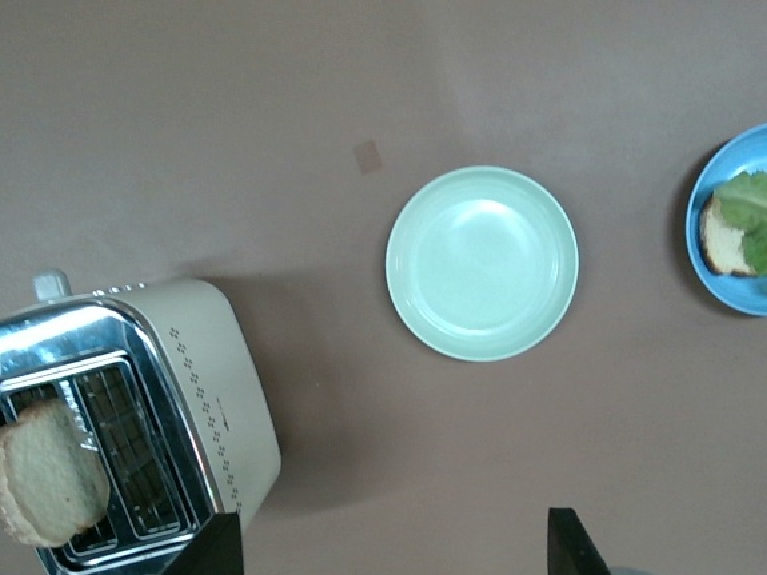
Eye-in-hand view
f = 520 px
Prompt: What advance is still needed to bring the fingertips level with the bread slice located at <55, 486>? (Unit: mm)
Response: 210mm

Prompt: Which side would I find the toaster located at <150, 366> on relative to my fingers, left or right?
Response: Left

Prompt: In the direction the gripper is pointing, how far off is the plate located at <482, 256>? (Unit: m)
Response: 0.394m

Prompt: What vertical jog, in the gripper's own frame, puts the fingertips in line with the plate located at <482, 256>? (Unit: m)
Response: 0.101m up

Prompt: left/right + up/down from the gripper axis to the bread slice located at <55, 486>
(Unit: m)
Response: 0.269m left and 0.076m down

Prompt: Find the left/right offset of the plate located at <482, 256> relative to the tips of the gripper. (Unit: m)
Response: 0.064m right

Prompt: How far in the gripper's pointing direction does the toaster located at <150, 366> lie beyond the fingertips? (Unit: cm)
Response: 22.2cm

